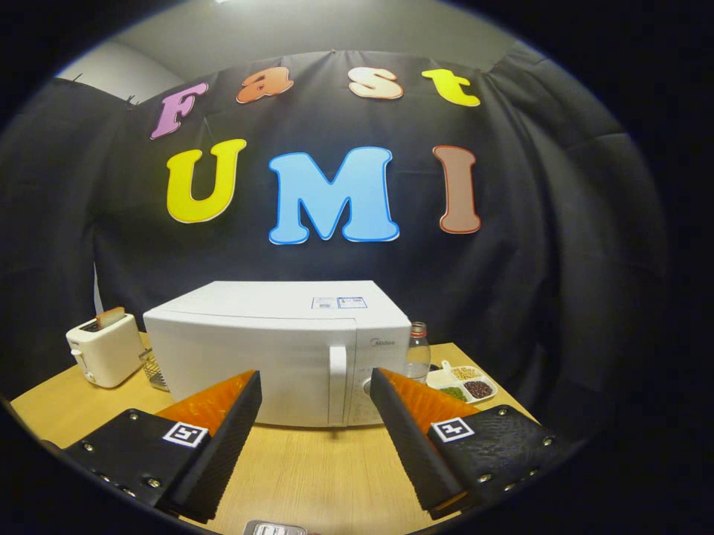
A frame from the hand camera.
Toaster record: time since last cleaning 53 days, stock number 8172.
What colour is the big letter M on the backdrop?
The letter M is light blue with a darker blue edge.
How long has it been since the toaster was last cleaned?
53 days
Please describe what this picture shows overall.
A fisheye view shows a two-fingered gripper facing a table with kitchen items on it, including a large appliance, a toaster, a clear bottle or jar and a divided tray of small foods. Behind the table hangs a dark cloth with colourful letters spelling "Fast UMI".
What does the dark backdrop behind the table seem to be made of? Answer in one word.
Fabric
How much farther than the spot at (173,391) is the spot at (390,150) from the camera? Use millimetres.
Close to 347 mm.
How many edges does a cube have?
12 edges
